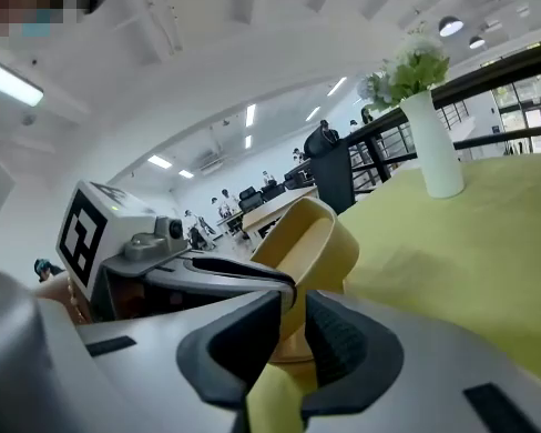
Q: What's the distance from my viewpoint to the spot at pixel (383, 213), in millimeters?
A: 377 mm
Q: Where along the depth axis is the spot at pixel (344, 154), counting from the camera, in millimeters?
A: 838 mm
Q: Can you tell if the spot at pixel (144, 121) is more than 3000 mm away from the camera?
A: No
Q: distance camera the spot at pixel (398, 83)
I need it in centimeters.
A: 21.1 cm
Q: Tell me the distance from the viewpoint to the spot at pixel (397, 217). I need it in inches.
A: 12.8 in
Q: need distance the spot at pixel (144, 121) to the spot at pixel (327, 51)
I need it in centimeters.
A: 327.5 cm
